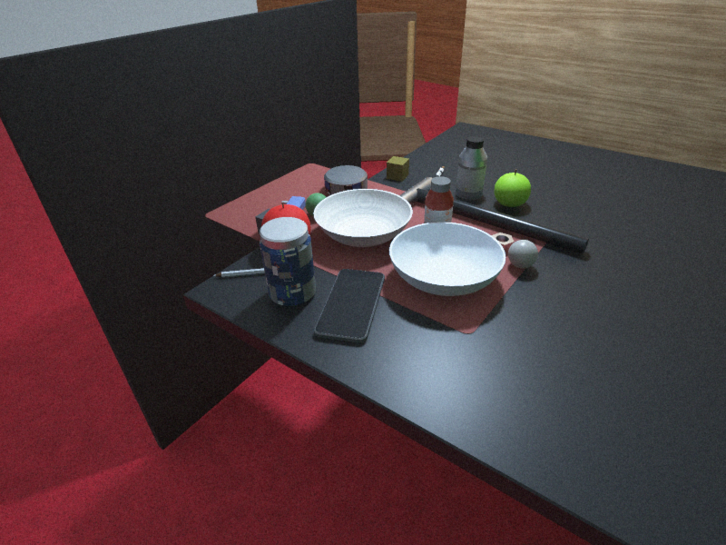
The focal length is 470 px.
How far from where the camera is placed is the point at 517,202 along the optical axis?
0.83 m

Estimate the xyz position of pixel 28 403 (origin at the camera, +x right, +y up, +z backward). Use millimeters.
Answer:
(-987, -387, -1375)

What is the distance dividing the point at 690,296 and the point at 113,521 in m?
1.25

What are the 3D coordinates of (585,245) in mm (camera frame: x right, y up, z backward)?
(345, 42, -723)

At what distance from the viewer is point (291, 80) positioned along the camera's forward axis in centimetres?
117.7

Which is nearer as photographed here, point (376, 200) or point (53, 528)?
point (376, 200)

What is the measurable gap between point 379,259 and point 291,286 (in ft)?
0.56

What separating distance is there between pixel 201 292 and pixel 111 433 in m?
0.87

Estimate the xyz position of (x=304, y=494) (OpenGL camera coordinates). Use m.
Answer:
(-0.142, -0.539, -1.132)

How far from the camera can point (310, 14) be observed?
1.16 meters

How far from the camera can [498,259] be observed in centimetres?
66.7

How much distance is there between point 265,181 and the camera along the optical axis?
121.9 centimetres

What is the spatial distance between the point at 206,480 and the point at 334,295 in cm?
79.5

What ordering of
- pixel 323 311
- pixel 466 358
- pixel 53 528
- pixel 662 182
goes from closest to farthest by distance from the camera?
pixel 466 358
pixel 323 311
pixel 662 182
pixel 53 528

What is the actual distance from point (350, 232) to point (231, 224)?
0.715 ft

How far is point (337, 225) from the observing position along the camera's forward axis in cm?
80.4

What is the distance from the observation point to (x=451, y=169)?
100.3 centimetres

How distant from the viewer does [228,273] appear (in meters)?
0.70

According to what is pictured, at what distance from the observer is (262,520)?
108.3 cm

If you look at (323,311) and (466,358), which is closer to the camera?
(466,358)

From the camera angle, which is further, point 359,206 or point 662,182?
point 662,182

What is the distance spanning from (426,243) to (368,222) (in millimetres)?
134

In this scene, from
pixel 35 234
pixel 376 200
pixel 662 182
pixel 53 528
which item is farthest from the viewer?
pixel 35 234
